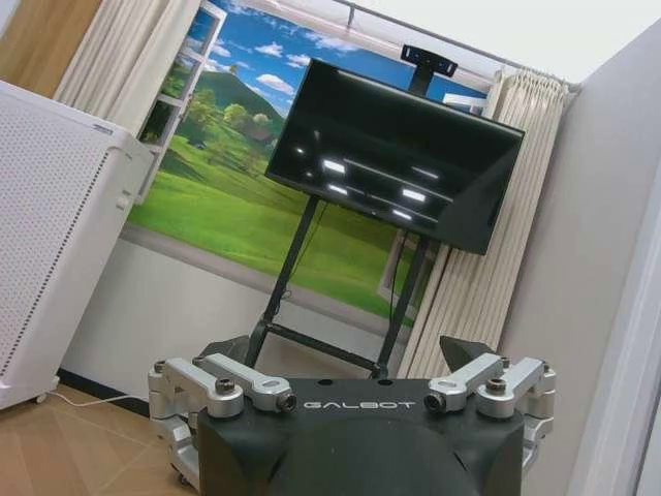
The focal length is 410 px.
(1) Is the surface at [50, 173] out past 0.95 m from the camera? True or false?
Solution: True
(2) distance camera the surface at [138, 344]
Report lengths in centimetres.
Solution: Somewhere near 180.8 cm.
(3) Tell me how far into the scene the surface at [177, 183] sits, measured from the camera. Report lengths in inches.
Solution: About 74.7 in from the camera.
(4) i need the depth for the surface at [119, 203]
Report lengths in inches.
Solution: I'd estimate 59.5 in.
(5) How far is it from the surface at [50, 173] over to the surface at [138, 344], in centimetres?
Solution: ~83.2 cm
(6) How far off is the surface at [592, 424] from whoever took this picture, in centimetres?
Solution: About 106.1 cm.
